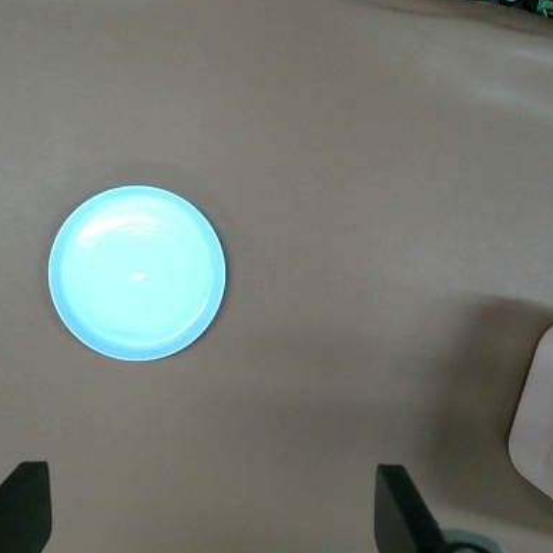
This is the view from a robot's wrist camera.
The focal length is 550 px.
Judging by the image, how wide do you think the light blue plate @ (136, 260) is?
184 mm
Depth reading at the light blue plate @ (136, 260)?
593 mm
